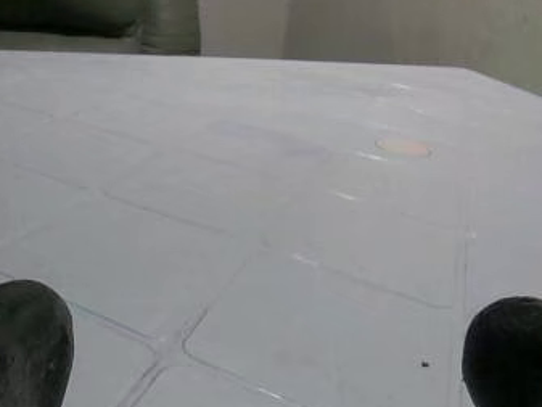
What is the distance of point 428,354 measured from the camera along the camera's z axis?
0.284 metres

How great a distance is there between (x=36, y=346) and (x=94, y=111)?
0.524 m

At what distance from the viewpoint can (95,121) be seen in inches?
21.91

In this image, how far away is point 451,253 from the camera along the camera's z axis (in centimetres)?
39.1

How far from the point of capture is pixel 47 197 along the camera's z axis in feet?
1.281

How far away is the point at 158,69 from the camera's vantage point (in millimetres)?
783

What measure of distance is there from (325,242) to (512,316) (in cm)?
28.5

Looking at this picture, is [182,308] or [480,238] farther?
[480,238]

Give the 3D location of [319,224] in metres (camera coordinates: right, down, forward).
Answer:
(0.029, 0.013, 0.406)

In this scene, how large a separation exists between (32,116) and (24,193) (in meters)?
0.182

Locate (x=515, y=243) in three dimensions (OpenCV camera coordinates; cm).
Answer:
(15.2, 2.6, 42.1)

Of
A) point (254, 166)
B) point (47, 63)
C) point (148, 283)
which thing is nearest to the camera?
point (148, 283)

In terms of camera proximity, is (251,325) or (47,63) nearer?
(251,325)

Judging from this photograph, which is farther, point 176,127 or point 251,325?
point 176,127

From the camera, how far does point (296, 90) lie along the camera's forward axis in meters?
0.763

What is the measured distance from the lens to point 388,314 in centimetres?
31.3

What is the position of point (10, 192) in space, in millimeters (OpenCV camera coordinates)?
(-157, -7, 388)

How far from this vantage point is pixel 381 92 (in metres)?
0.812

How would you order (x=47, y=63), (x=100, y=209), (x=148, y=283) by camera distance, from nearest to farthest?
(x=148, y=283) → (x=100, y=209) → (x=47, y=63)

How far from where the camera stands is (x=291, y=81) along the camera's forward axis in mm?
804

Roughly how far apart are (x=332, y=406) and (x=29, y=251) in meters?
0.171

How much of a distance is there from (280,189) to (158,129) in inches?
5.99

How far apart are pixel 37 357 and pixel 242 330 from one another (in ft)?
0.654
